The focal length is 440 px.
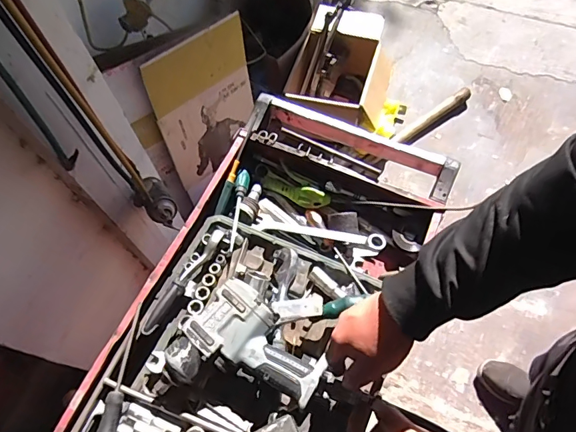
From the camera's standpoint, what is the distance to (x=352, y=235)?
71.6cm

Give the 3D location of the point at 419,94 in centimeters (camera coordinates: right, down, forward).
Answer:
(55.2, -50.8, 183.9)

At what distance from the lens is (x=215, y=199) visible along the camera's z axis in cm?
74.8

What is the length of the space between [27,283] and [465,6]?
7.049 feet

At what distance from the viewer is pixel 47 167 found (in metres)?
0.76

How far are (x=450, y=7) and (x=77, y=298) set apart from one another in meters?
2.02

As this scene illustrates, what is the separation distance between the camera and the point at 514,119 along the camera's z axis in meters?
1.79

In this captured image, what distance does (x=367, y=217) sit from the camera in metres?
0.78

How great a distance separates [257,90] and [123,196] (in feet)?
2.34

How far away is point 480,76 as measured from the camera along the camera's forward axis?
1.89 m

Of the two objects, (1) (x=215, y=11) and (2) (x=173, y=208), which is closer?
(2) (x=173, y=208)

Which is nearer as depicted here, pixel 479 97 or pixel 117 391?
pixel 117 391

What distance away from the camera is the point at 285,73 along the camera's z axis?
159.5cm

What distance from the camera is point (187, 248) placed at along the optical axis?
716 mm

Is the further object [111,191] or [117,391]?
[111,191]

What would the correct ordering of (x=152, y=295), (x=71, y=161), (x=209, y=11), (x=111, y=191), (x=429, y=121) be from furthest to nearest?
1. (x=429, y=121)
2. (x=209, y=11)
3. (x=111, y=191)
4. (x=71, y=161)
5. (x=152, y=295)

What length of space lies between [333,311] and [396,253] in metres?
0.19

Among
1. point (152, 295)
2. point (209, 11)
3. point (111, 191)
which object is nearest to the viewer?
point (152, 295)

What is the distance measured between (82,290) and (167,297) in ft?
1.46

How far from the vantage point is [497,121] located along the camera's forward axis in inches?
70.80

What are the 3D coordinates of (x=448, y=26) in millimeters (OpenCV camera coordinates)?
(734, -866, 2014)

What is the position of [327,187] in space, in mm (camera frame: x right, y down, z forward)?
(68, -50, 760)

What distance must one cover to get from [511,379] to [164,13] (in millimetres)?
1508
